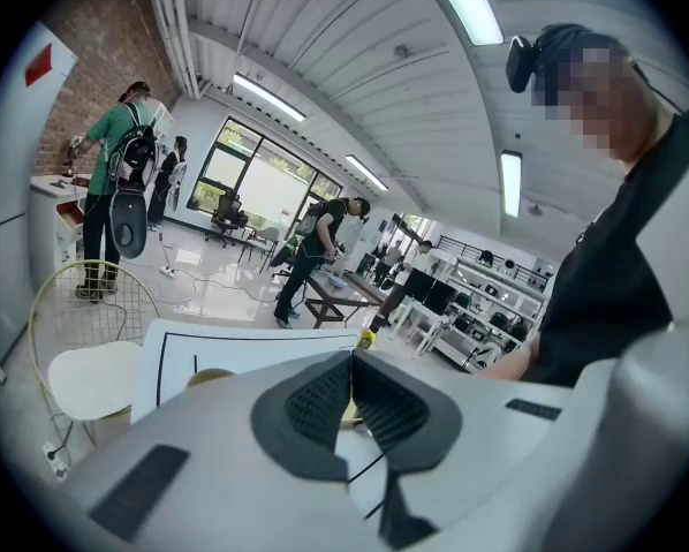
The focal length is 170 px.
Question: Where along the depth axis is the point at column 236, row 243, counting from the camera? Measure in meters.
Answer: 3.508

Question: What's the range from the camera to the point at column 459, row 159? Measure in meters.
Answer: 1.810

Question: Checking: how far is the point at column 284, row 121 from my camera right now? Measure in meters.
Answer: 2.720

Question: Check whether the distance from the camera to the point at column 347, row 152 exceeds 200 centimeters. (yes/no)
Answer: yes

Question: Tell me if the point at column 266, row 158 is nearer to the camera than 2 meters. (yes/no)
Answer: no

